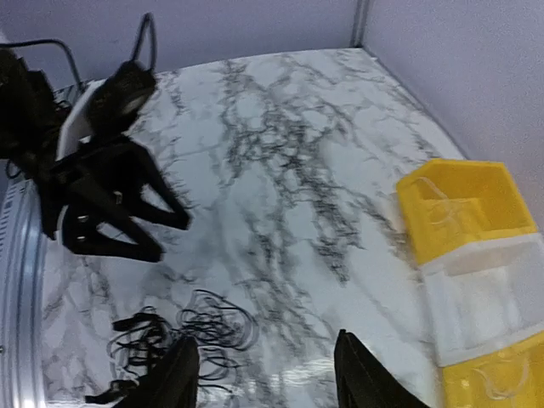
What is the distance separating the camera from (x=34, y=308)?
0.935 ft

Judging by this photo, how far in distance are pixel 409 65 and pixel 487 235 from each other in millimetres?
461

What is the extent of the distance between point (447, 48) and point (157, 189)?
0.559m

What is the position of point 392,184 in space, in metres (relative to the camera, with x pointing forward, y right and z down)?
(0.405, 0.187, -0.025)

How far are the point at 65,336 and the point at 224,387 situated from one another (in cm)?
20.1

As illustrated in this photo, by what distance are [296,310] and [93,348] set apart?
0.237 metres

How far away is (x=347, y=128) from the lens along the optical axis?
47.5cm

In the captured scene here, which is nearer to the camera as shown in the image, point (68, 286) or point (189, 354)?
point (189, 354)

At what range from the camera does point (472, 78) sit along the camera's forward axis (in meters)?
0.402

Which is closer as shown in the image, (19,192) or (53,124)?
(53,124)

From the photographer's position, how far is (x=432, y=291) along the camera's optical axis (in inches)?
10.96

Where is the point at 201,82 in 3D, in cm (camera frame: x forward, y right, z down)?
(55.8, -13.2, -24.4)

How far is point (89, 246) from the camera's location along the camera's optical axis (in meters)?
0.194

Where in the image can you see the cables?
(204, 327)

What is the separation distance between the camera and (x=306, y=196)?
0.392 metres

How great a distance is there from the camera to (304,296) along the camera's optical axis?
312 mm

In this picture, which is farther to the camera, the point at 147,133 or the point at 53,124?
the point at 147,133

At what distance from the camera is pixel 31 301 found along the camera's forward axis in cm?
29.1
